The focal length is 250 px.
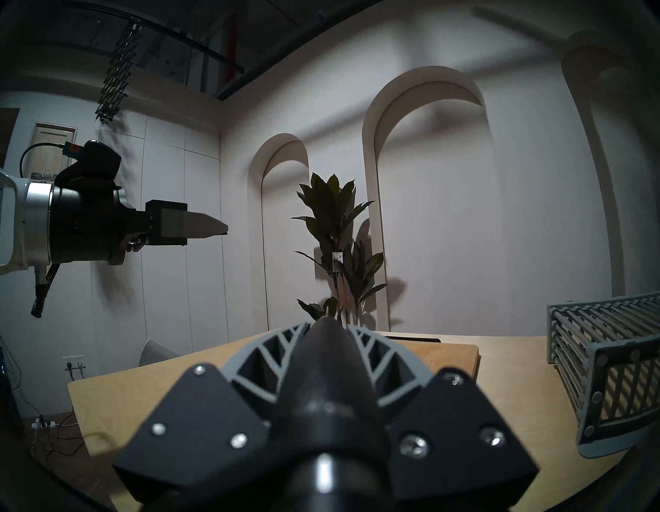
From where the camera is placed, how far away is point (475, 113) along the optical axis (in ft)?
4.780

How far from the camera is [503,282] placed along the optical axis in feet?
4.516

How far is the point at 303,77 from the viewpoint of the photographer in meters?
2.053

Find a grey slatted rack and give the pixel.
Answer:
(607, 361)

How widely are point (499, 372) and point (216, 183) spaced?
2.878 metres

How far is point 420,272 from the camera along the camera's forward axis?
5.494ft

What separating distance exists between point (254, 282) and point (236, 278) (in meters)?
0.210

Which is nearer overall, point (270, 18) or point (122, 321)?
point (122, 321)

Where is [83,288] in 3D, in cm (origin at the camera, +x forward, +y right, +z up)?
(159.5, -183.4, -24.6)

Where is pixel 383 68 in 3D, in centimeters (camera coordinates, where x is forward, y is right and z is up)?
(162.4, 40.3, 132.5)

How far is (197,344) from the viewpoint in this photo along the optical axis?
2.306m

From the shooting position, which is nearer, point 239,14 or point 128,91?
point 128,91

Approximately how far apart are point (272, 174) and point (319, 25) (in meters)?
1.457

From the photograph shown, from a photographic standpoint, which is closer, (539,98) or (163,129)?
(539,98)

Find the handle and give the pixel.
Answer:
(325, 378)

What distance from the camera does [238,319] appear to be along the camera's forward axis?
8.152 feet

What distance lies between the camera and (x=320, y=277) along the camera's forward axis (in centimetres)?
192.7

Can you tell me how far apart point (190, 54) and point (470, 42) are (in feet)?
14.536

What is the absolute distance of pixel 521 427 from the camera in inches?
7.74
